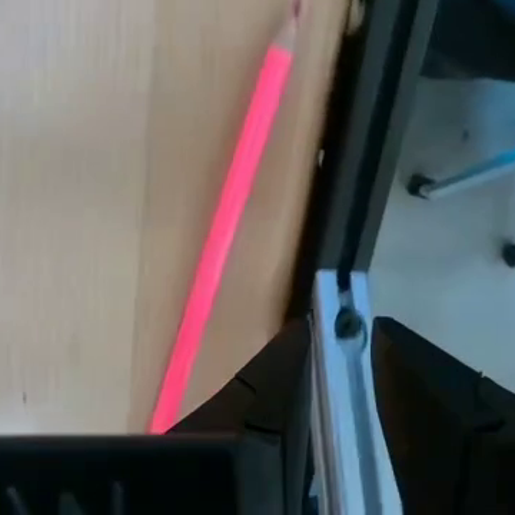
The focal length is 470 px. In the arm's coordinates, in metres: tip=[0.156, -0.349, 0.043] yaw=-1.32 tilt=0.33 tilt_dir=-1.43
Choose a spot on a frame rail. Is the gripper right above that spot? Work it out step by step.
Frame rail: pixel (369, 170)
Going straight down, the gripper lands at: (275, 265)
Error right in the picture ≈ 0.030 m
Error up in the picture ≈ 0.030 m
Picture right, in the arm's axes = (cos(yaw), sin(yaw)) = (cos(-1.32), sin(-1.32)) = (0.248, -0.969)
Picture up, in the arm's axes = (-sin(yaw), cos(yaw)) = (0.969, 0.248)
Move = error right · picture right + error up · picture up = 0.030 · (0.248, -0.969) + 0.030 · (0.969, 0.248) = (0.037, -0.022) m
New position = tip + move = (0.156, -0.349) + (0.037, -0.022) = (0.193, -0.371) m
Distance to move = √(0.037² + (-0.022)²) = 0.043 m
Lined up (within 0.02 m)? 0.043 ≥ 0.02, so no
